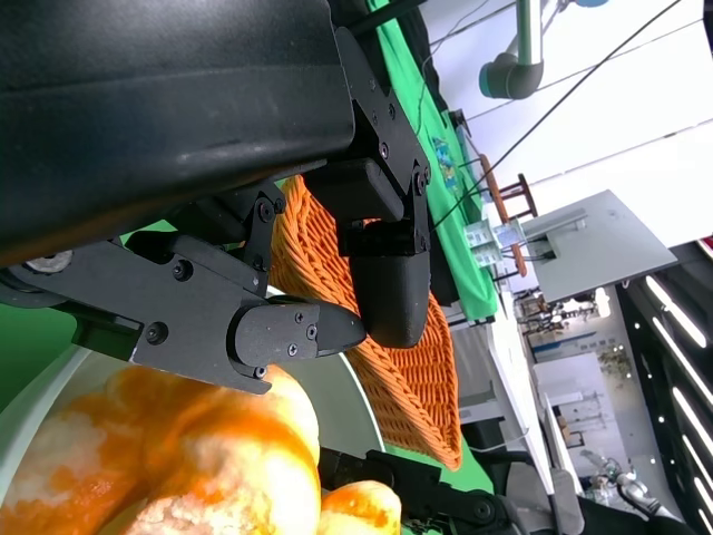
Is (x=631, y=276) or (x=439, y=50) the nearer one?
(x=631, y=276)

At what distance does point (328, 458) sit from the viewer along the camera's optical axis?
0.247 metres

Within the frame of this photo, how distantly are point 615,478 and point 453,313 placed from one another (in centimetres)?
170.4

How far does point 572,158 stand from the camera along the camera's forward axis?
1.990 metres

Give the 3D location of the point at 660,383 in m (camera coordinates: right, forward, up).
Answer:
(3.149, 4.587, -1.228)

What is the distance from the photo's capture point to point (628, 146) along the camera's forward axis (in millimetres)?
1929

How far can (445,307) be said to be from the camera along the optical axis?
40.51 inches

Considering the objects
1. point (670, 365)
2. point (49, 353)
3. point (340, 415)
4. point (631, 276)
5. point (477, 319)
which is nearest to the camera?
point (49, 353)

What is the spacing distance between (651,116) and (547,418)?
1.577 meters

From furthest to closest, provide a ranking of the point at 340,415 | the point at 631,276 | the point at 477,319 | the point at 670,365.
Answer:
the point at 670,365 > the point at 631,276 > the point at 477,319 > the point at 340,415

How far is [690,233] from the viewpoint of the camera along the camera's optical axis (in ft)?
7.145

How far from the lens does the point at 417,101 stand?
0.913 meters

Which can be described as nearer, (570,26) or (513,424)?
(513,424)

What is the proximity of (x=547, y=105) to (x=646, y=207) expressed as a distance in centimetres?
76.5

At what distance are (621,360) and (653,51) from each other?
4.227 m

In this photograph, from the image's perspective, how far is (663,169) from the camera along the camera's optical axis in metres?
1.976

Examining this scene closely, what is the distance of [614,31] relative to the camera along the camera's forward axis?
1.654m

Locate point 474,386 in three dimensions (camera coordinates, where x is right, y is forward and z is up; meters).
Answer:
(0.302, 1.203, -0.325)

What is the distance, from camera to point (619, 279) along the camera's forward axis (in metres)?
1.234

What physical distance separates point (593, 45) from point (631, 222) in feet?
2.585

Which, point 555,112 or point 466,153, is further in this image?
point 555,112

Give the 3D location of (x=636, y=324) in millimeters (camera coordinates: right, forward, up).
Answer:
(2905, 4607, -601)

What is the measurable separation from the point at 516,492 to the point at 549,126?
5.067ft
